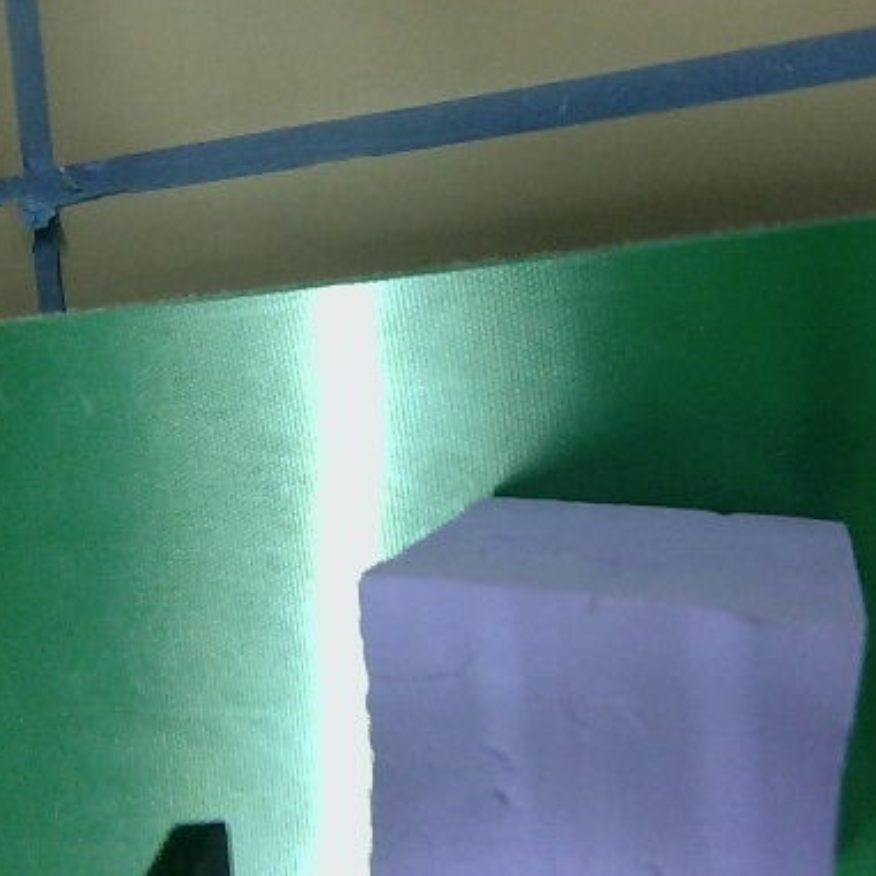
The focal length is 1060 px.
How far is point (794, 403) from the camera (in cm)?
16.5
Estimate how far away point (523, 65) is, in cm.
23.9
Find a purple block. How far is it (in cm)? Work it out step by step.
Location: (617, 752)
Opposite edges: (375, 752), (847, 752)
Size in the image = 847 - 375 = 472 px
Real size ≈ 5.7 cm
Distance from the camera = focal length × real size / size in the image = 1060 × 5.7 / 472 = 12.8 cm
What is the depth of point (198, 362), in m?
0.196
